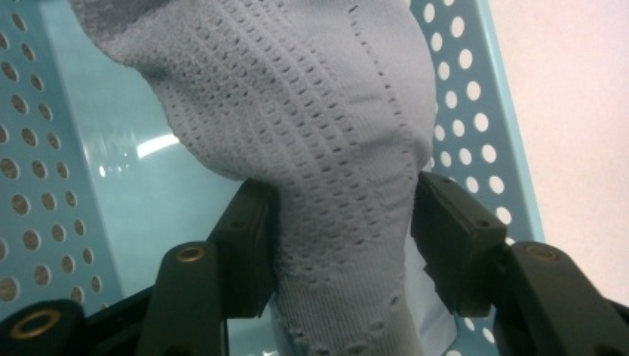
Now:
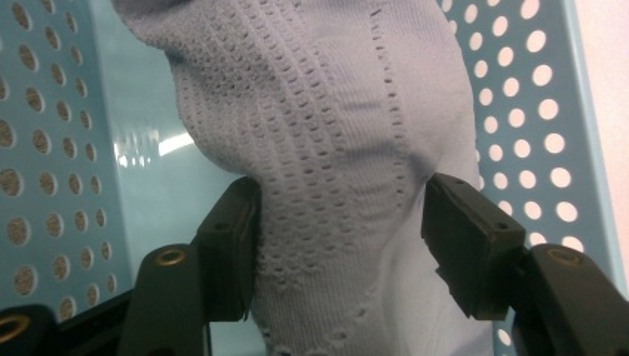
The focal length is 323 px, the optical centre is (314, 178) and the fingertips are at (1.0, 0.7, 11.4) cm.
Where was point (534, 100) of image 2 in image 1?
[465, 101]
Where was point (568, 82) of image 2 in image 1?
[491, 91]
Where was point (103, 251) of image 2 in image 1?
[84, 257]
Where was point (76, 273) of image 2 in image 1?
[58, 279]
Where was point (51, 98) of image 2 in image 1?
[15, 128]
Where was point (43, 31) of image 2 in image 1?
[0, 67]
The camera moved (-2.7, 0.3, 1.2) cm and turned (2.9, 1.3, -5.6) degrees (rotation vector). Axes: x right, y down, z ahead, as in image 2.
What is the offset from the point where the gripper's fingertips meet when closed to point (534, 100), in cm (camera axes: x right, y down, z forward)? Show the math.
Match in image 1: (465, 101)
Lens distortion: small
Without the rotation = (465, 101) rotated by (-2.9, -1.3, 5.6) degrees = (461, 133)
Shift in x = 461 - 534 = -73 px
Pixels from centre = 461 - 314 = 147 px
Depth = (focal length * move right - pixels from centre * move ahead) / shift = (323 * (-2.7) - 147 * 1.2) / (-73) = (-872.1 - 176.4) / (-73) = -1048.5 / (-73) = 14.4 cm
Right of the camera = (x - centre x) * depth / focal length = (534 - 314) * 14.4 / 323 = 9.8 cm
Down from the camera = (y - centre y) * depth / focal length = (100 - 178) * 14.4 / 323 = -3.5 cm
Offset = (right, down, depth) - fingertips = (9.8, -3.5, 14.4) - (1.0, 0.7, 11.4) = (8.8, -4.2, 3.0) cm
Between the fingers? no
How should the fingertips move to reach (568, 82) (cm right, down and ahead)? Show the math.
Match in image 1: (491, 91)
Lens distortion: small
Without the rotation = (491, 91) rotated by (-2.9, -1.3, 5.6) degrees = (486, 126)
Shift in x = 486 - 568 = -82 px
Pixels from centre = 486 - 314 = 172 px
Depth = (focal length * move right - pixels from centre * move ahead) / shift = (323 * (-2.7) - 172 * 1.2) / (-82) = (-872.1 - 206.4) / (-82) = -1078.5 / (-82) = 13.2 cm
Right of the camera = (x - centre x) * depth / focal length = (568 - 314) * 13.2 / 323 = 10.4 cm
Down from the camera = (y - centre y) * depth / focal length = (82 - 178) * 13.2 / 323 = -3.9 cm
Offset = (right, down, depth) - fingertips = (10.4, -3.9, 13.2) - (1.0, 0.7, 11.4) = (9.4, -4.6, 1.8) cm
Between the fingers? no
